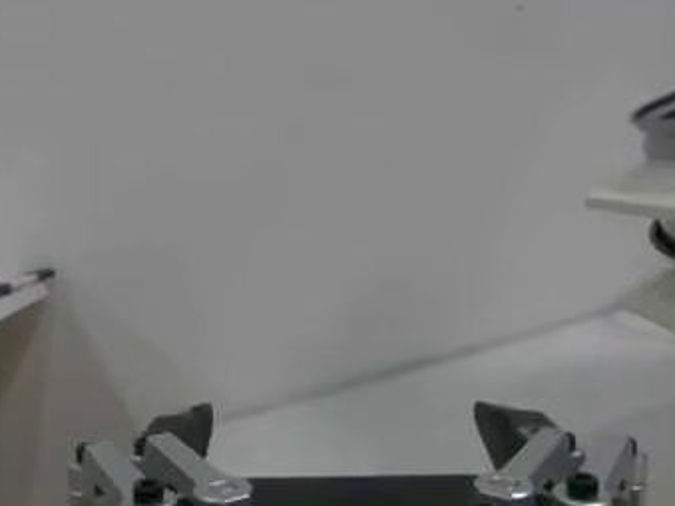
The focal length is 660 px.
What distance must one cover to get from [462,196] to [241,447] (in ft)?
1.098

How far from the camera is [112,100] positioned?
26.38 inches

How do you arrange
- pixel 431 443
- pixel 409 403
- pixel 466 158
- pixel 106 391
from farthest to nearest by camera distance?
pixel 106 391 > pixel 466 158 > pixel 409 403 > pixel 431 443

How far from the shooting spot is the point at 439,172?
2.213 ft

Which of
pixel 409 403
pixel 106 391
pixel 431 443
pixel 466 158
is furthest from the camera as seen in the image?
pixel 106 391

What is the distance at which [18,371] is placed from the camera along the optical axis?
72.8 cm

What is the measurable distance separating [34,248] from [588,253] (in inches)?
23.27

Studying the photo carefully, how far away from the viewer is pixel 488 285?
696mm

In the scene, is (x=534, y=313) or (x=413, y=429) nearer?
(x=413, y=429)

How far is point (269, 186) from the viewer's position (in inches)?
26.84

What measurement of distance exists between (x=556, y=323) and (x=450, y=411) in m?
0.190

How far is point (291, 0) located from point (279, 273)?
10.88 inches

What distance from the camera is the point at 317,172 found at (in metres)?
0.678

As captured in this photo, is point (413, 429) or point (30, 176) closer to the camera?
point (413, 429)

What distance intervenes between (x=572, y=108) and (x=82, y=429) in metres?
0.635

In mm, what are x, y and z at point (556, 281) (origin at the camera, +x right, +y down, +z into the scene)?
(229, 30, 693)

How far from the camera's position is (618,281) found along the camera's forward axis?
2.269 ft

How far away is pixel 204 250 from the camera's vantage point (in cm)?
69.7

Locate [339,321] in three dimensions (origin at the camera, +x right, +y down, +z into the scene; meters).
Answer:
(0.002, 0.074, 0.707)

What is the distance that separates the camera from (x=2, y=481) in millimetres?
753

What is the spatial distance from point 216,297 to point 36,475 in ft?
1.022

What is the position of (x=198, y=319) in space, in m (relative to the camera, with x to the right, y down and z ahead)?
(-0.153, 0.073, 0.712)

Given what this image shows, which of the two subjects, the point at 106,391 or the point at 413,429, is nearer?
the point at 413,429
